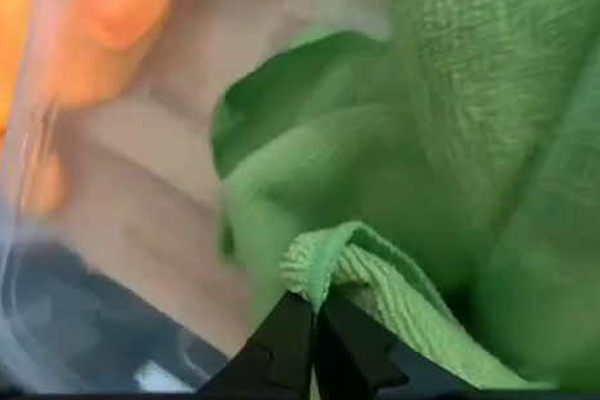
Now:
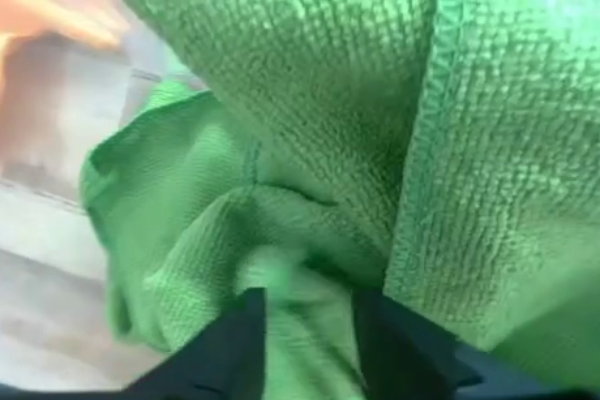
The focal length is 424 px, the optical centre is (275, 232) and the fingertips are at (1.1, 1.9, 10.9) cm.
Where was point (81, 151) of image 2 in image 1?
[218, 85]
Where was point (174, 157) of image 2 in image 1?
[297, 99]
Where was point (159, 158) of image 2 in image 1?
[284, 100]
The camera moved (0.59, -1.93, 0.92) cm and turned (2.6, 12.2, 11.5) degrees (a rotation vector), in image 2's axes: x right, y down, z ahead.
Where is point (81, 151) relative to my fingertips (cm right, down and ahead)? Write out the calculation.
Match in image 1: (218, 85)
Lens distortion: small
Corrected for the turn = (218, 85) rotated by (-2.6, -12.2, -11.5) degrees = (96, 122)
Shift in y = 122 - 151 = -29 px
Pixels from centre = 122 - 232 = -110 px
Depth = (focal length · move down - pixels from centre · move ahead) / shift = (424 · (-1.93) - (-110) · 0.92) / (-29) = (-818.32 - (-101.2)) / (-29) = -717.12 / (-29) = 24.7 cm
Right of the camera = (x - centre x) · depth / focal length = (81 - 275) · 24.7 / 424 = -11.3 cm
Down from the camera = (y - centre y) · depth / focal length = (151 - 232) · 24.7 / 424 = -4.7 cm
From the fingertips = (right, down, depth) - fingertips = (-11.3, -4.7, 24.7) - (1.1, 1.9, 10.9) = (-12.4, -6.6, 13.8) cm
Between the fingers? no
